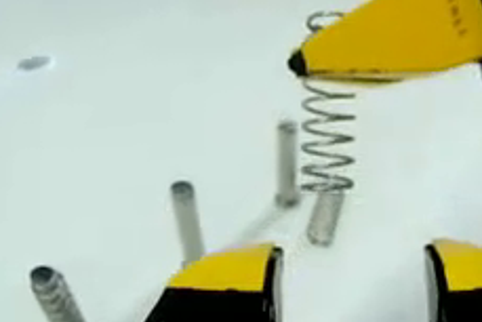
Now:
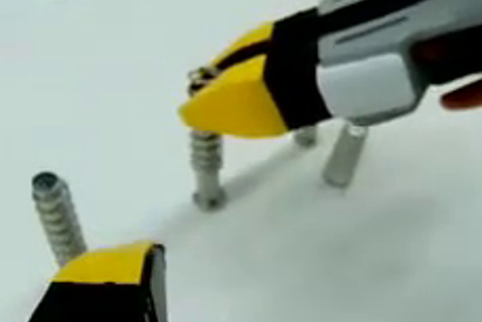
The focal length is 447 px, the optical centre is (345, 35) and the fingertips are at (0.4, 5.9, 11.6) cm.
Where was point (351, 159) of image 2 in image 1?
[332, 215]
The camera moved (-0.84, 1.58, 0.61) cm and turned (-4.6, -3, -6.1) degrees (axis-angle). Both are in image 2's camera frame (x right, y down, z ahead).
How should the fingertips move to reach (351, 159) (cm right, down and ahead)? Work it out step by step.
Same point in image 1: (332, 215)
Lens distortion: too large to triangulate
Depth: about 25.0 cm
Right of the camera: about 0.3 cm
Down from the camera: about 7.1 cm
From the fingertips = (right, down, depth) - fingertips = (0.3, 7.1, 25.0) - (0.4, 5.9, 11.6) = (-0.1, 1.2, 13.4) cm
Is that point where the fingertips would close? no
